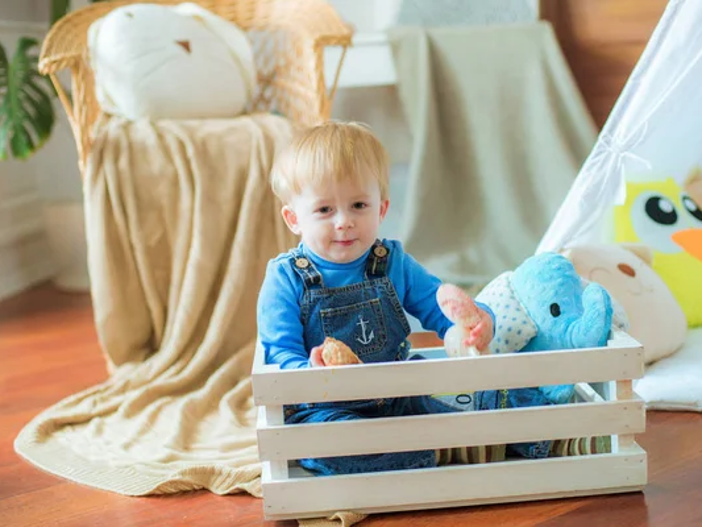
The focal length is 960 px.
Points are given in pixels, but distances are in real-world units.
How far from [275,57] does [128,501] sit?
55.3 inches

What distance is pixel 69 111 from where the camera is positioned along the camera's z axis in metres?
1.97

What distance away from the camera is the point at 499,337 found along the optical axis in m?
1.50

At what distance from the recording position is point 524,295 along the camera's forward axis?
4.97 feet

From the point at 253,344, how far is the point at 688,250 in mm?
891

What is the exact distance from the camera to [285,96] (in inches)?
96.2

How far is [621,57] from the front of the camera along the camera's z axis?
2590 mm

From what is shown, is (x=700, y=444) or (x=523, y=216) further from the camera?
(x=523, y=216)

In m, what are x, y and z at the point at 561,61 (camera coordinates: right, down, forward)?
(0.56, -0.54, 2.55)

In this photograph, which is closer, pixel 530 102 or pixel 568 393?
pixel 568 393

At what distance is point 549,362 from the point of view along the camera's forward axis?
1.25m

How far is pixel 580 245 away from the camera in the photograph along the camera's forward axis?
1.75 metres

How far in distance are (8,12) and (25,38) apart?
1.69 feet

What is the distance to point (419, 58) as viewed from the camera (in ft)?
8.61

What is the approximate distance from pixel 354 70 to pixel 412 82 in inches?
7.9

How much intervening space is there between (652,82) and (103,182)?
1076 mm

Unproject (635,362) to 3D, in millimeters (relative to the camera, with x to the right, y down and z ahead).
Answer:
(374, 131, 1261)

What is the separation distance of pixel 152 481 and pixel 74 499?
0.11m

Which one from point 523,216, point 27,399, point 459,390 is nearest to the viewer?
point 459,390

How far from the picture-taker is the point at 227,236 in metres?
1.99

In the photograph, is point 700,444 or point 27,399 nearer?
point 700,444

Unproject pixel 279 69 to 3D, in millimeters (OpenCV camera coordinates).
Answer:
(-182, -498, 2470)

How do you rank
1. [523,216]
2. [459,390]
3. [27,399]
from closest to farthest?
[459,390]
[27,399]
[523,216]
